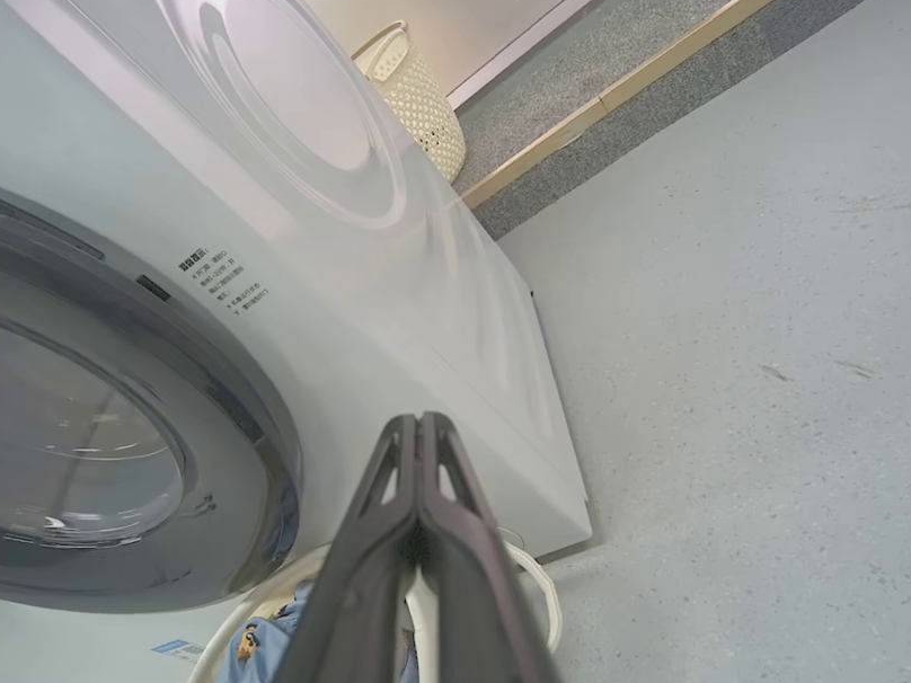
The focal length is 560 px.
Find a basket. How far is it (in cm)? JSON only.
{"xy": [390, 61], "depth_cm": 93.2}
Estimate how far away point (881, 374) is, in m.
0.51
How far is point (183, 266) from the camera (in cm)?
33.8
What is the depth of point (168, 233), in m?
0.32
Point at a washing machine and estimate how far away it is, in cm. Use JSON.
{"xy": [104, 264], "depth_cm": 32.6}
